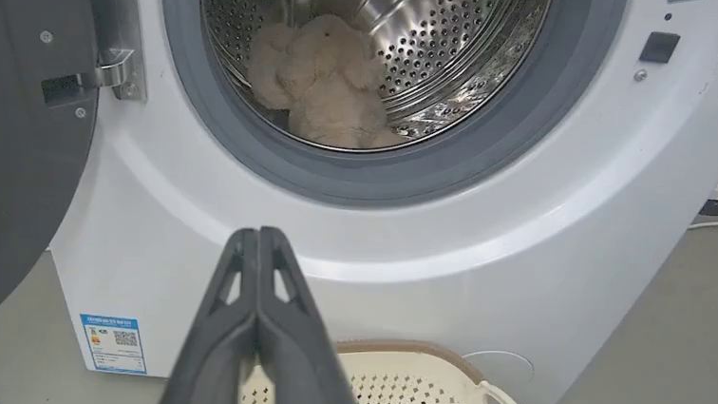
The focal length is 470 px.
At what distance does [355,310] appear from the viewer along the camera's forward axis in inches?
19.79

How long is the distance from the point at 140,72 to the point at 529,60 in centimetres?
33.4

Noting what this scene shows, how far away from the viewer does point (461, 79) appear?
2.472 feet

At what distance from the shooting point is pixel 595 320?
0.535 metres

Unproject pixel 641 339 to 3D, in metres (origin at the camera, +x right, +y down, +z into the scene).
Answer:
(0.448, 0.223, 0.820)

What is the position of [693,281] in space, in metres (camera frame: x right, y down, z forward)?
(0.616, 0.150, 0.963)

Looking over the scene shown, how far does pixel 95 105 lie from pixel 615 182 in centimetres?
43.3

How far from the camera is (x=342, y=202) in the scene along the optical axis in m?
0.448

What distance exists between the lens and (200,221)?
17.06 inches

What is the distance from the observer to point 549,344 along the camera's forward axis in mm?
555

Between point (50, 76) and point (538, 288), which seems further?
point (538, 288)

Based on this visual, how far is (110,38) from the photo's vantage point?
332 millimetres

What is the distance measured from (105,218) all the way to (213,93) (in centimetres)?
16.5

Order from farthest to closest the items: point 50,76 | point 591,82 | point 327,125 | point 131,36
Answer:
point 327,125 → point 591,82 → point 131,36 → point 50,76

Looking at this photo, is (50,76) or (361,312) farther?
(361,312)

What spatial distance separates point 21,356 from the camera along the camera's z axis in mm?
569

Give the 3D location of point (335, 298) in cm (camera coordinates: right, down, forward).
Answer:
(-2.6, 10.3, 49.1)

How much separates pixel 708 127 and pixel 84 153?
48.6cm

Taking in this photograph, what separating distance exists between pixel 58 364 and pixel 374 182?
51.0 centimetres

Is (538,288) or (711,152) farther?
(538,288)

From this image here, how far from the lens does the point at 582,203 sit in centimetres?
45.2

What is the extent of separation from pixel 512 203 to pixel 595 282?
0.126 m

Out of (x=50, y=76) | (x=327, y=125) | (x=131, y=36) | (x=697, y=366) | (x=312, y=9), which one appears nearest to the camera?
(x=50, y=76)
